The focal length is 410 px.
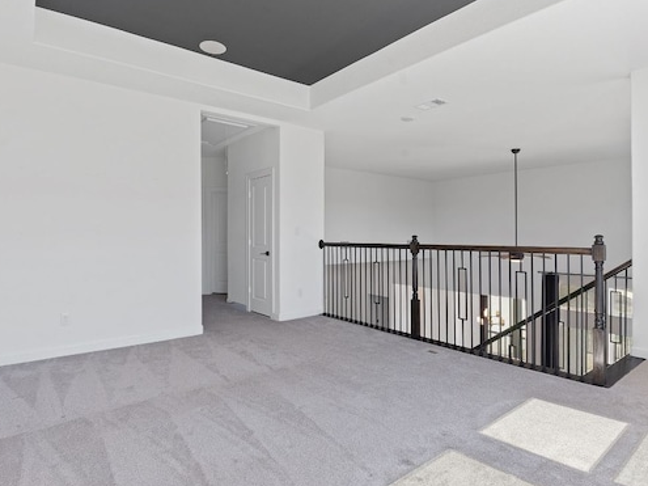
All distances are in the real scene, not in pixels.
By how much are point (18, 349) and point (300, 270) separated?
3190 mm

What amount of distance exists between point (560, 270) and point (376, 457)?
8.91 m

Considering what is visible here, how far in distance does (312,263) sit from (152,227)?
222 cm

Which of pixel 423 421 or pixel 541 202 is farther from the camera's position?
pixel 541 202

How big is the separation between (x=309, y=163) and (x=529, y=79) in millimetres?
2830

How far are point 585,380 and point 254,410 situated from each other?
8.34 ft

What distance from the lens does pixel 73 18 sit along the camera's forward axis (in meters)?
3.36

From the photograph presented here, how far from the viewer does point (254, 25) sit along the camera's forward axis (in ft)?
11.6

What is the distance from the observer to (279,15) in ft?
11.1

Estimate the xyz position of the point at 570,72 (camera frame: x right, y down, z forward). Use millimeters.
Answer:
(2272, -1571, 3842)

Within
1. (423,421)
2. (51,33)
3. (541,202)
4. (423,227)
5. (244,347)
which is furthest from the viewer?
(423,227)

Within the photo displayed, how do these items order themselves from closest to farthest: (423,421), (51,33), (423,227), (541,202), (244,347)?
(423,421), (51,33), (244,347), (541,202), (423,227)

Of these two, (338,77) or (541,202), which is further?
(541,202)

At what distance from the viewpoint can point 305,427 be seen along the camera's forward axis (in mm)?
2427

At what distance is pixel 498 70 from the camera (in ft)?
12.3

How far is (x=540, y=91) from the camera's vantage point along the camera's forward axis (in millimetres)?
4338

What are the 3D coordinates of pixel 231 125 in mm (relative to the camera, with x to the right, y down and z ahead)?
(-1285, -1624, 5631)

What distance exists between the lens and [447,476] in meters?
1.94

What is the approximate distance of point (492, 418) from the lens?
8.39ft

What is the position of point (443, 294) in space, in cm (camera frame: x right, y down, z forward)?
(326, 140, 1127)

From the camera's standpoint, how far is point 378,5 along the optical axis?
3259 millimetres

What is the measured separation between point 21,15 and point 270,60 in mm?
2110

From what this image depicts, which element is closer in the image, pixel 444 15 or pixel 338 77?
pixel 444 15
